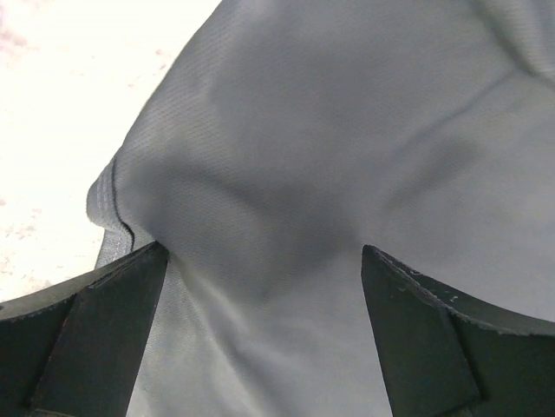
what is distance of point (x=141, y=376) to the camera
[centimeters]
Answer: Around 18.5 cm.
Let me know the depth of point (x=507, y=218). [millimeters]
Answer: Around 154 mm.
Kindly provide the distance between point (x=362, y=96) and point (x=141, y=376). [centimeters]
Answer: Around 18.1 cm.
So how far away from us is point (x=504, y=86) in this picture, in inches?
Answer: Around 5.1 in.
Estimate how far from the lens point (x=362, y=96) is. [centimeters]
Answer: Around 12.9 cm.
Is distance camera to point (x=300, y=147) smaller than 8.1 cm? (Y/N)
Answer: N.
